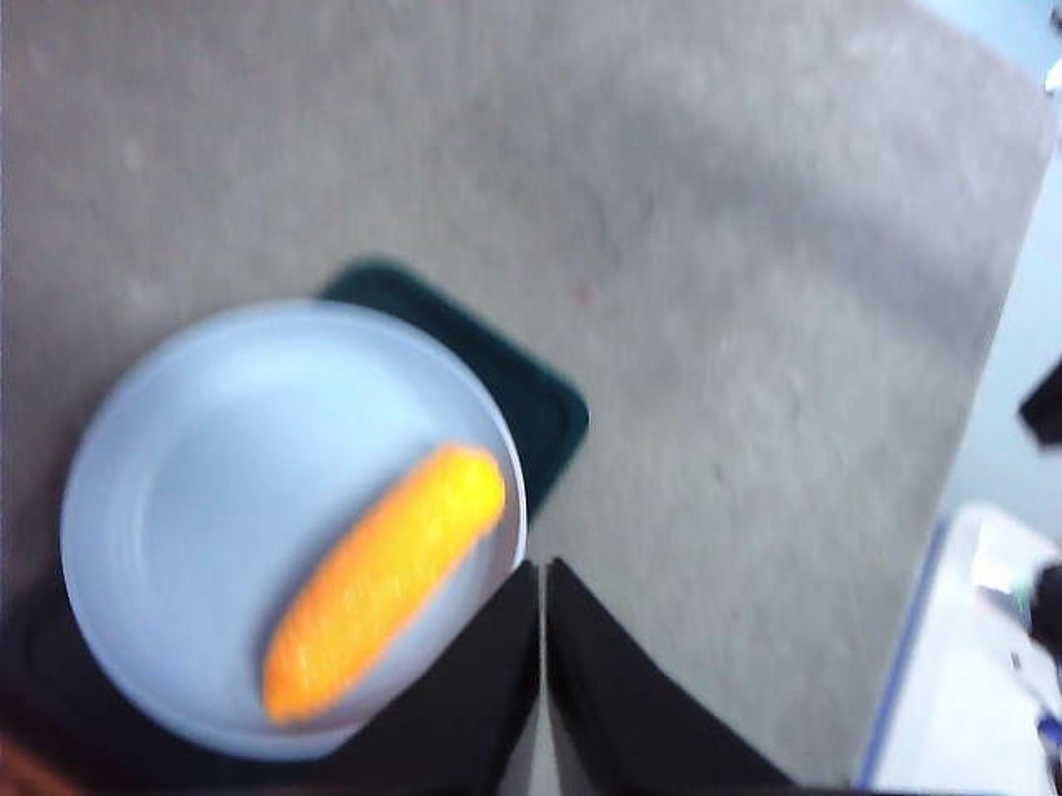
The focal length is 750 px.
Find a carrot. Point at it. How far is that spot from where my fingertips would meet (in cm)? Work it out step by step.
Where the fingertips would meet: pixel (549, 579), depth ≈ 12.3 cm
Carrot: pixel (400, 551), depth ≈ 33.6 cm
Ahead = object depth - fingertip depth = 33.6 - 12.3 = 21.3 cm
Right of the fingertips ≈ -6.5 cm
Down from the fingertips ≈ 3.8 cm
Straight-line distance = √(ahead² + right² + down²) = √(21.3² + (-6.5)² + 3.8²) = 22.6 cm
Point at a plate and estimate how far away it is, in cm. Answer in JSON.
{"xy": [234, 455], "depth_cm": 38.0}
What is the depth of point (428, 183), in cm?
48.9
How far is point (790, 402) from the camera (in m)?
0.478
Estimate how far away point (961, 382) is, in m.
0.516
